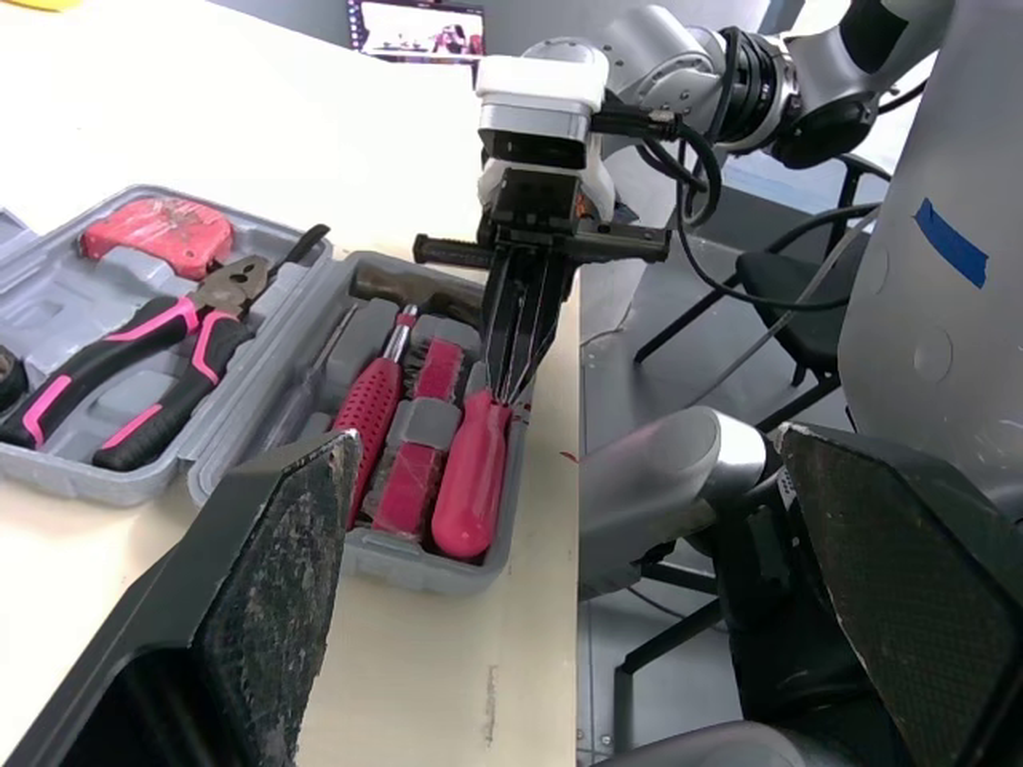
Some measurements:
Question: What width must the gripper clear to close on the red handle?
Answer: 2.3 cm

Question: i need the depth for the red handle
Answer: 24.5 cm

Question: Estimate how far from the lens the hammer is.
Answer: 34.4 cm

